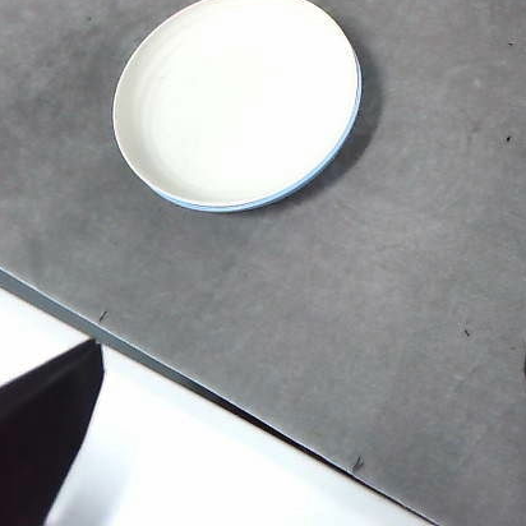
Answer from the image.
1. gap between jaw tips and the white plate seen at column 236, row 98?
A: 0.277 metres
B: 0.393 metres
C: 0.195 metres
B
